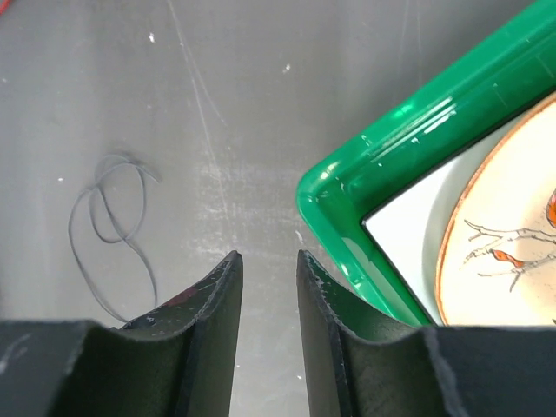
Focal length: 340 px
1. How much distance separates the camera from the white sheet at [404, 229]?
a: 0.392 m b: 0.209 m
b: 0.209 m
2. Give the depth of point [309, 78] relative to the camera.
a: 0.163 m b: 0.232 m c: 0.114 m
b: 0.232 m
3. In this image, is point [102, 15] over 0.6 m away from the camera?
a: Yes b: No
b: No
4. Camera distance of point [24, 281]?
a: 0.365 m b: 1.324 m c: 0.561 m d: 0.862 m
a: 0.365 m
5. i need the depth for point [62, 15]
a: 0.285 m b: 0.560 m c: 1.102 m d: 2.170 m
a: 0.285 m
